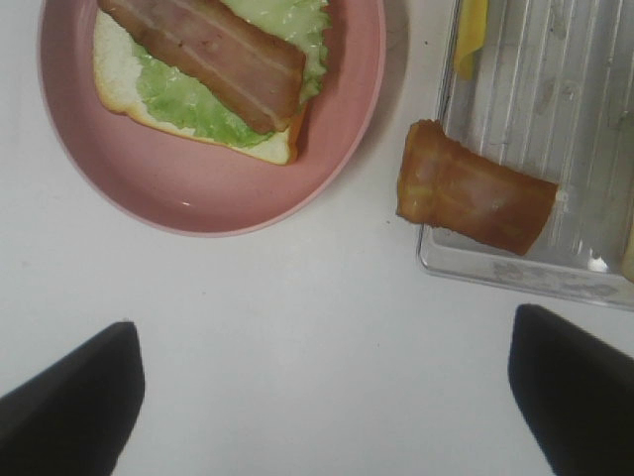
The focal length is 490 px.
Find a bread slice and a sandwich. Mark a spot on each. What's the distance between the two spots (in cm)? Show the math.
Bread slice: pixel (115, 63), depth ≈ 28.5 cm
Sandwich: pixel (225, 73), depth ≈ 26.9 cm
Offset in the image plane ≈ 6.6 cm
Depth offset = 28.5 - 26.9 = 1.6 cm
Total distance = sqrt(offset in the image plane^2 + depth offset^2) = sqrt(6.6^2 + 1.6^2) = 6.8 cm
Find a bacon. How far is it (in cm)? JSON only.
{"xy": [252, 69], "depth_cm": 26.6}
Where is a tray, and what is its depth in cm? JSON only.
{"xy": [545, 108], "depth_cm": 26.5}
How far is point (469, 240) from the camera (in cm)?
27.8
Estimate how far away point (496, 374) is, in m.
0.28
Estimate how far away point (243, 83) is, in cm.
26.8
